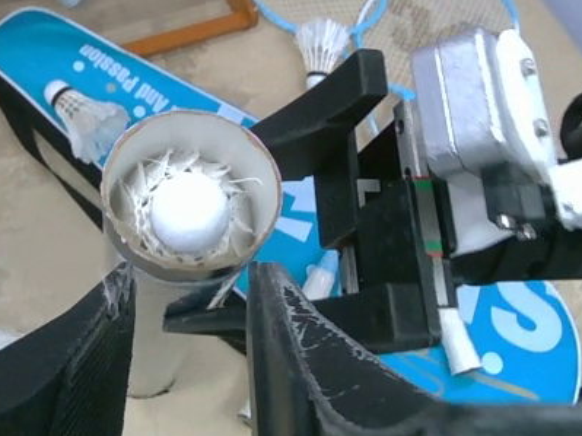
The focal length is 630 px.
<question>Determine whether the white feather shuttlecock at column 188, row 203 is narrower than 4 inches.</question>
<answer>yep</answer>
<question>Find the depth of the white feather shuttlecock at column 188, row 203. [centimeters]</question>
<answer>22.3</answer>
